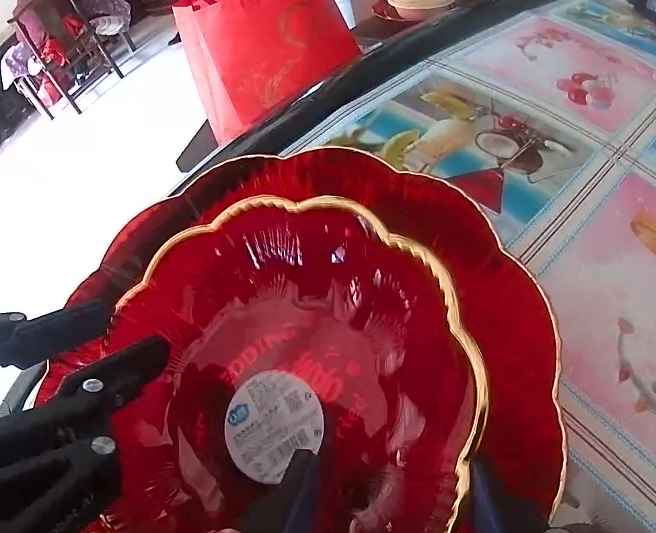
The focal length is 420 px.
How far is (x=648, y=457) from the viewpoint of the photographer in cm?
10.9

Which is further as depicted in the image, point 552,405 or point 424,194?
point 424,194

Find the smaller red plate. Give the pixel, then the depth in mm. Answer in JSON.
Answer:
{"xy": [301, 328], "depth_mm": 171}

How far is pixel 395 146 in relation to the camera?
22.3 cm

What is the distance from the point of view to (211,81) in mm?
526

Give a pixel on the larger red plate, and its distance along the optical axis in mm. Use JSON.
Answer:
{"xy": [523, 328], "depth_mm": 110}

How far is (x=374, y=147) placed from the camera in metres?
0.227

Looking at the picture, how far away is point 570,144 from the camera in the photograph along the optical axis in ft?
0.648

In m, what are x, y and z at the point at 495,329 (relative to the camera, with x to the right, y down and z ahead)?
(0.051, 0.018, 0.118)

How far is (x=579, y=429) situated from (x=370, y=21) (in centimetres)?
97.6

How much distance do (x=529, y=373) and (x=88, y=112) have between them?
2.945 metres

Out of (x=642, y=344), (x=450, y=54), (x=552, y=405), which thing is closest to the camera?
(x=552, y=405)

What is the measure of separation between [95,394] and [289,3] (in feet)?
1.627

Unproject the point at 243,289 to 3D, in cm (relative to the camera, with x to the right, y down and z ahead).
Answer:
(-3.6, 0.9, 17.5)

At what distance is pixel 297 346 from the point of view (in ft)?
0.549

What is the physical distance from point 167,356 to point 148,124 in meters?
2.010

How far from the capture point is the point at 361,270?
156 millimetres

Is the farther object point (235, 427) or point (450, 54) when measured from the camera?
point (450, 54)

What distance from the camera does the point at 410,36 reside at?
0.289 metres
